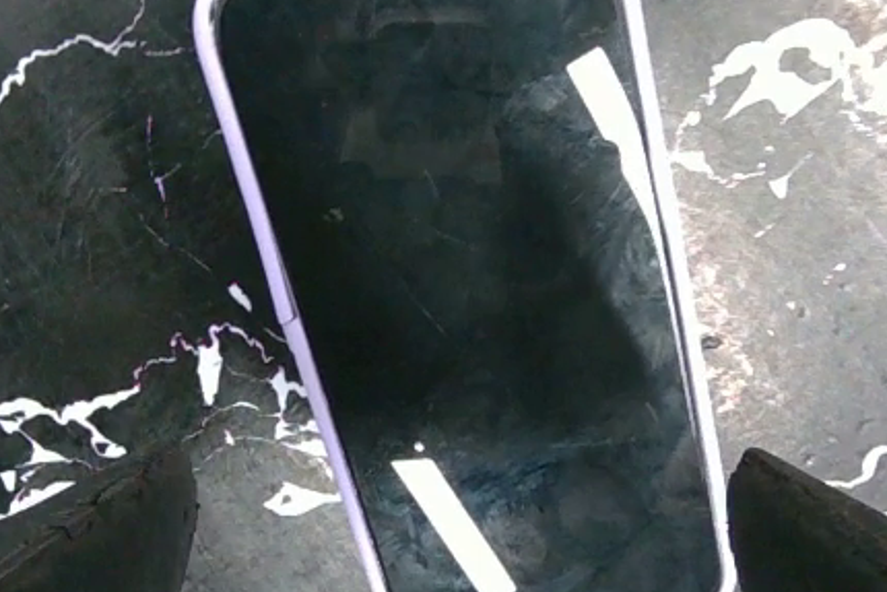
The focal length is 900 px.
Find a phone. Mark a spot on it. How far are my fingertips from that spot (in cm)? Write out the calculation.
Where the fingertips would meet: at (456, 469), depth ≈ 14.9 cm
Phone: at (423, 50), depth ≈ 15.3 cm
Forward = object depth − fingertip depth = 15.3 − 14.9 = 0.4 cm
Right of the fingertips ≈ -0.6 cm
Down from the fingertips ≈ -7.2 cm
Straight-line distance = √(forward² + right² + down²) = √(0.4² + (-0.6)² + (-7.2)²) = 7.2 cm
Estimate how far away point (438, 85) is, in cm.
15.5
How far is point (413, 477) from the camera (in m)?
0.177
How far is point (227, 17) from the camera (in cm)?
15.0
